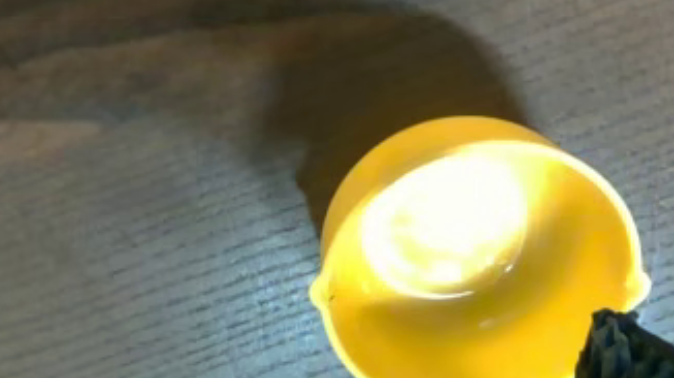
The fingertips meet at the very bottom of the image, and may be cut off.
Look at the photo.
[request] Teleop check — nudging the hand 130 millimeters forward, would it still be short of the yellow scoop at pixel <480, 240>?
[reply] no
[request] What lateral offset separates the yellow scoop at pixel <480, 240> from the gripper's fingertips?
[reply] Looks like 0.052 meters right.
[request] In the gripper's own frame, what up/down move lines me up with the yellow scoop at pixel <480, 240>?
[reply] You'd move 0.025 meters down.
